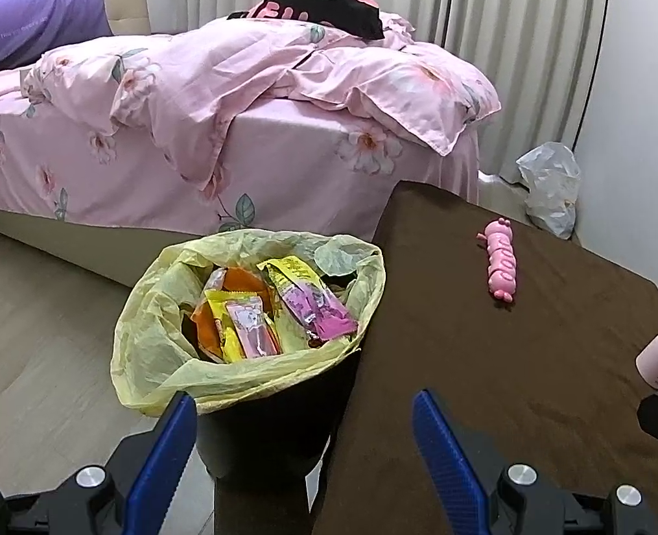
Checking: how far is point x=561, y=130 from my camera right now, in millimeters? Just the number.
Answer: 1959
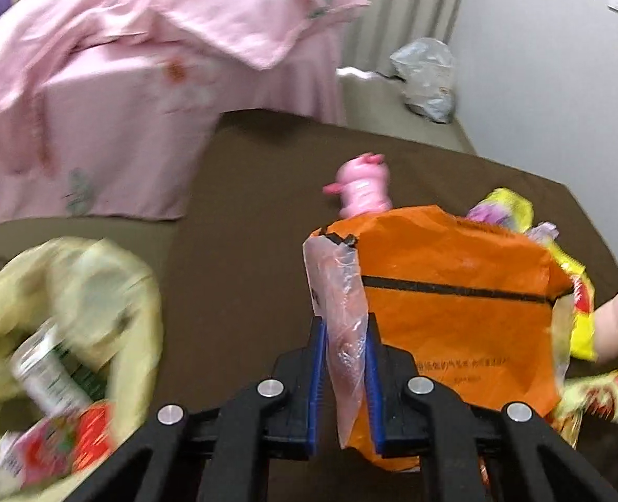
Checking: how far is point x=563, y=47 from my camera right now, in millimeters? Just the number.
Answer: 628
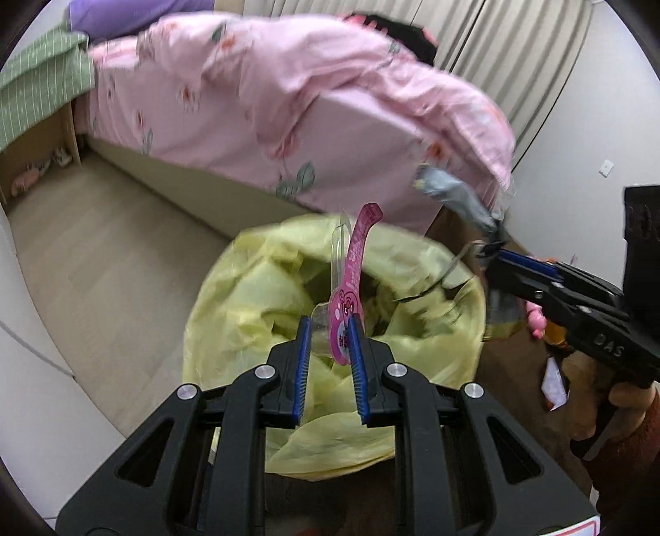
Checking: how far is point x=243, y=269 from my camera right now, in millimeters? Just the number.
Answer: 203
